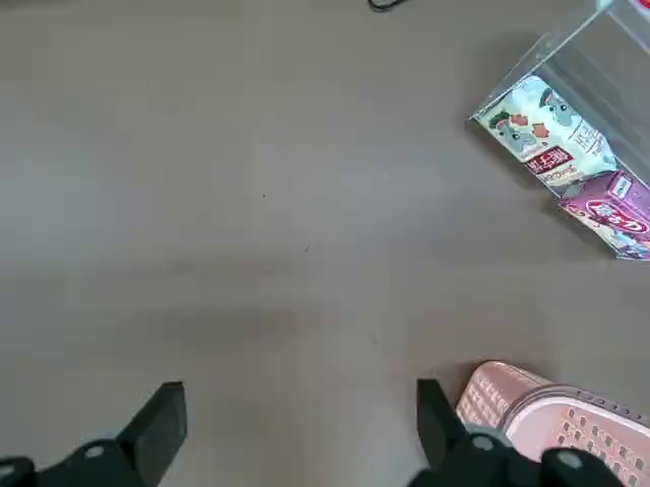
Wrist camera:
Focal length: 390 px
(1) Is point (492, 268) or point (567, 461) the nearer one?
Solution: point (567, 461)
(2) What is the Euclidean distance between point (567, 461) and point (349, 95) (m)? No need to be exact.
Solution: 0.56
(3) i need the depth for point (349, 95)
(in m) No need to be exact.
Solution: 0.58
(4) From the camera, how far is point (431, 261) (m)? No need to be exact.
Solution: 0.60
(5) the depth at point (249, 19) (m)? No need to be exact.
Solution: 0.57
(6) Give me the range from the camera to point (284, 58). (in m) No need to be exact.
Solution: 0.57
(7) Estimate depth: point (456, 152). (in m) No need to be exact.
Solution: 0.58
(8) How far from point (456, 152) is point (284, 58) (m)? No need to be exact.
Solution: 0.29
